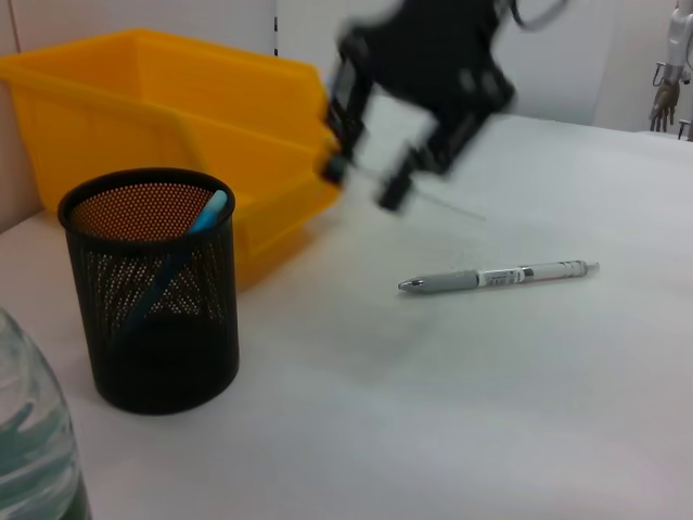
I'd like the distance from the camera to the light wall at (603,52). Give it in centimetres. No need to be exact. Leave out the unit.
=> 75
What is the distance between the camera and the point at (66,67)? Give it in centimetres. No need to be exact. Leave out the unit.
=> 51
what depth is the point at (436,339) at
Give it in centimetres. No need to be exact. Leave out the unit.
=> 41
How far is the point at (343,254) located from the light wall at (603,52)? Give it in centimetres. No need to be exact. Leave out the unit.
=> 45
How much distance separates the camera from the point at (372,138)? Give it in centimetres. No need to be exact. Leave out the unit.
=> 71
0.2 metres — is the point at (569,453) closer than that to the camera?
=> No
